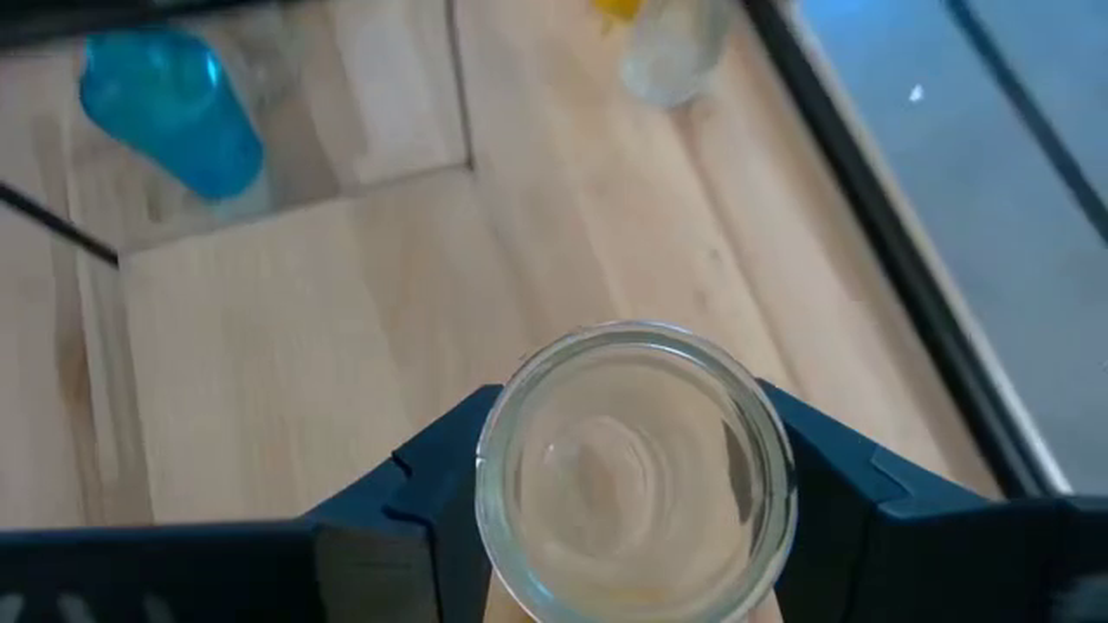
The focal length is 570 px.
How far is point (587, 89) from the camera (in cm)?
41.3
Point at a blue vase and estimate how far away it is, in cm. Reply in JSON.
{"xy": [160, 101], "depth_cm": 29.6}
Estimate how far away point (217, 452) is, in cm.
27.6
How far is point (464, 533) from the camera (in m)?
0.073
